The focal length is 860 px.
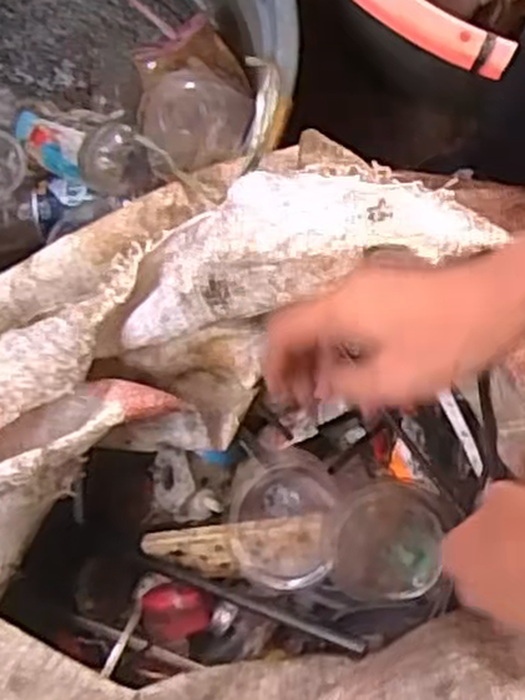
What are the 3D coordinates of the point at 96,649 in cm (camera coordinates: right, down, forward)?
(-11.8, 21.5, 68.7)

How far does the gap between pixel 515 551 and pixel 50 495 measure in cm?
31.4

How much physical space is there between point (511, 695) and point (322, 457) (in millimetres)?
226

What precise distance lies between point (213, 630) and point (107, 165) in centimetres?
38.5

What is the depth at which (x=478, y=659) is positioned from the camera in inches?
20.94

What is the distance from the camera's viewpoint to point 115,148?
743 millimetres

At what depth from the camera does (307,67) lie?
81.0cm

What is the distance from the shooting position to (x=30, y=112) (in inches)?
30.69

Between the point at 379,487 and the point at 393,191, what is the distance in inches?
8.35

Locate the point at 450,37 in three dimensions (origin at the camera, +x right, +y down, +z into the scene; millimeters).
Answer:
(137, -228, 598)

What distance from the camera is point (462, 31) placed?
0.594 m

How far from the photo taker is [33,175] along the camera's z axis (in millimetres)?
814

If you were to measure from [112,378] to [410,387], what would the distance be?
0.980 feet

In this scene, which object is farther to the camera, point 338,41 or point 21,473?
point 338,41

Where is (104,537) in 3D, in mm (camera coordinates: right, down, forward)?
(-126, 148, 745)

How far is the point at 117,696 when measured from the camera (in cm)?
59.4

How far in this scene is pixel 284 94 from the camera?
662 millimetres

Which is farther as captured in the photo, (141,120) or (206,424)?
(141,120)

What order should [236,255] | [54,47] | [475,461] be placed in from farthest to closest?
[54,47] > [475,461] > [236,255]

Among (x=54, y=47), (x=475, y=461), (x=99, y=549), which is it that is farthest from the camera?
(x=54, y=47)

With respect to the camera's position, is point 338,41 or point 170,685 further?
point 338,41

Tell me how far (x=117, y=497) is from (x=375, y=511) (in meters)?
0.244

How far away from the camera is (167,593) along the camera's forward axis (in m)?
0.683
